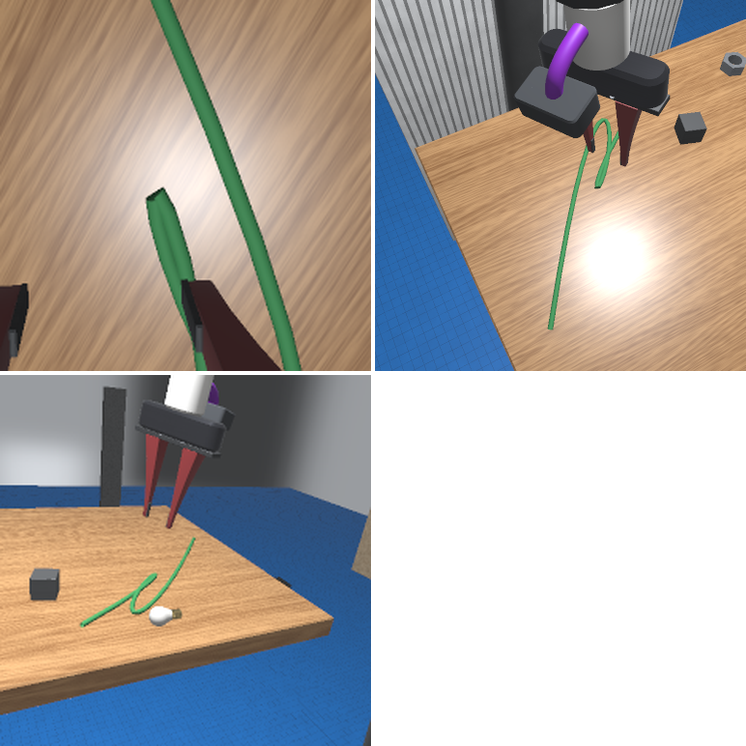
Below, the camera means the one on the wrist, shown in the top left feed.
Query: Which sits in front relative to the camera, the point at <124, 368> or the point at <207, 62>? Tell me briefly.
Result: The point at <207, 62> is closest.
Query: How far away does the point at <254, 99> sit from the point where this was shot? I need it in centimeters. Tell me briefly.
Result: Roughly 21.3 centimeters from the viewpoint.
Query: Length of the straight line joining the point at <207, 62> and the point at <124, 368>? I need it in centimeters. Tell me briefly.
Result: I'd say 11.7 centimeters.
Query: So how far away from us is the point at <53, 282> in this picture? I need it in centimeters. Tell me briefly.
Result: Close to 23.4 centimeters.
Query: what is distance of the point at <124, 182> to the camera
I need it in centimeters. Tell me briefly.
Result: Close to 22.2 centimeters.
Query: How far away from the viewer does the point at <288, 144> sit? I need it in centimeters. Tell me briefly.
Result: That's 21.8 centimeters.
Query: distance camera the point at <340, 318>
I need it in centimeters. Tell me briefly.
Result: The point at <340, 318> sits about 23.8 centimeters away.
